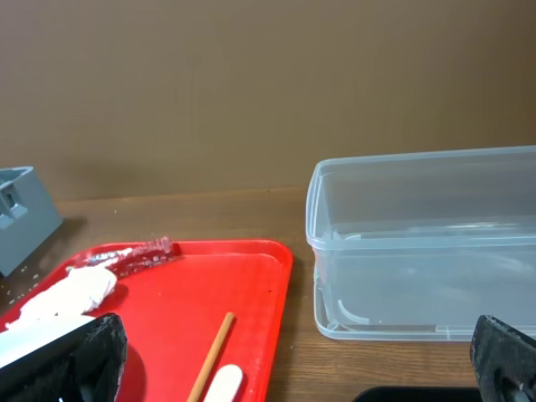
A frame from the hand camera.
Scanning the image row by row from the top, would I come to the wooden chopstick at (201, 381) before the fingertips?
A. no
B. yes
A
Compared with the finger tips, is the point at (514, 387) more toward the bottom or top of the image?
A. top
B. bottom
B
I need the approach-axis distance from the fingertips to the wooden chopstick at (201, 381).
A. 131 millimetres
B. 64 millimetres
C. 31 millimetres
A
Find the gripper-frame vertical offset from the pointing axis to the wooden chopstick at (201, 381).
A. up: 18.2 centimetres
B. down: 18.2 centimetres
B
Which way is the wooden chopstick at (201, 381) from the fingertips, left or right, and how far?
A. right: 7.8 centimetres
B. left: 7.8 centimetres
B
